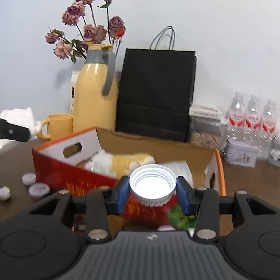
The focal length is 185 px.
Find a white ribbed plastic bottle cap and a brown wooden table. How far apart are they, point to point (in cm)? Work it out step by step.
White ribbed plastic bottle cap: pixel (153, 185), depth: about 13.2 cm
Brown wooden table: pixel (264, 193), depth: about 36.0 cm
Gap across the image: about 27.7 cm
Depth gap = 36.0 - 13.2 = 22.8 cm
Straight-line distance = sqrt(gap across the image^2 + depth gap^2) = sqrt(27.7^2 + 22.8^2) = 35.9 cm
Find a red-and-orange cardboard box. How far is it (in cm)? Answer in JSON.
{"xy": [73, 176], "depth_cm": 26.0}
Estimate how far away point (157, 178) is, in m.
0.137
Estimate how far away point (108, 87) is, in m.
0.484
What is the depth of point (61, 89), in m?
0.838
